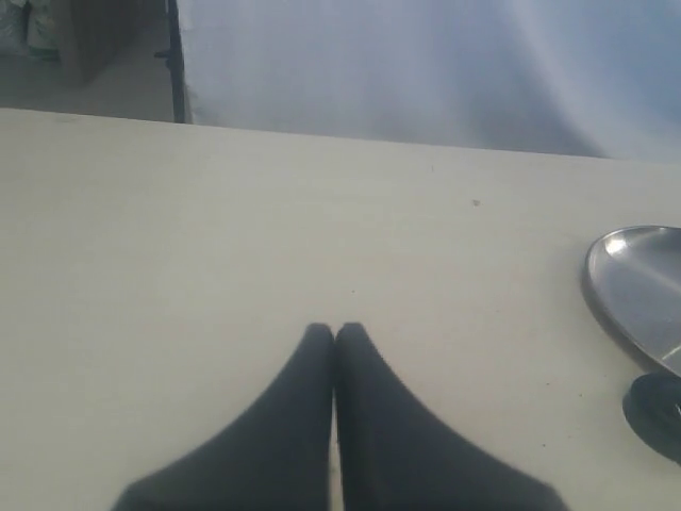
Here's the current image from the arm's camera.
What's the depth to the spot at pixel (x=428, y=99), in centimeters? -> roughly 80.4 centimeters
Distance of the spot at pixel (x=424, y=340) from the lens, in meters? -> roughly 0.393 meters
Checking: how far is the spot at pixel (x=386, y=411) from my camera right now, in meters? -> roughly 0.078 meters
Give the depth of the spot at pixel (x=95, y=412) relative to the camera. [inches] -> roughly 12.2 inches
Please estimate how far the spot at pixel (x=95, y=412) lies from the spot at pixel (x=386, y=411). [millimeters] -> roughly 288 millimeters
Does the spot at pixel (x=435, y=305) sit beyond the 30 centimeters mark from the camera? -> yes
